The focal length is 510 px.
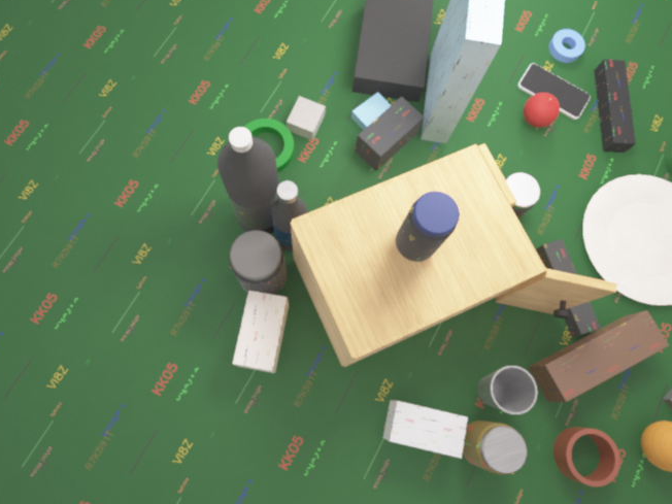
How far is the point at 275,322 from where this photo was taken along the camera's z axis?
2.833ft

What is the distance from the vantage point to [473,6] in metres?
0.780

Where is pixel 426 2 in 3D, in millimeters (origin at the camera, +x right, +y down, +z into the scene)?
(190, -525, 1089)

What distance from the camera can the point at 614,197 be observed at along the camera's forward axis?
1038 millimetres

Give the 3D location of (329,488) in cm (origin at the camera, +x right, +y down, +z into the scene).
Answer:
(-1.2, 40.4, 87.1)

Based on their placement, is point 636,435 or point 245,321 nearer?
point 245,321

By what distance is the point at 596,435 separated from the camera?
88.4 centimetres

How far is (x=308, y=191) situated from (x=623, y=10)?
33.17 inches

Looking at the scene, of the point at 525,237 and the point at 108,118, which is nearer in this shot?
the point at 525,237

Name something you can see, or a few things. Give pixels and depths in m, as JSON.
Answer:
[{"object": "jar", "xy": [427, 226], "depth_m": 0.641}, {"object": "box", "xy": [261, 332], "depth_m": 0.857}]

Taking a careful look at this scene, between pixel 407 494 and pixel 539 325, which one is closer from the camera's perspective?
pixel 407 494

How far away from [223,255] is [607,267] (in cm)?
74.1

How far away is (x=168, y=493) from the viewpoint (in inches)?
33.65

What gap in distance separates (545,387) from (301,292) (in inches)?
18.57

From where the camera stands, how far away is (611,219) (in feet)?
3.386

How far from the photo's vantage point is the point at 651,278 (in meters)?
1.001

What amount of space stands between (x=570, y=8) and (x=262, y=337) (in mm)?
1005

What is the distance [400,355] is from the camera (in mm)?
939
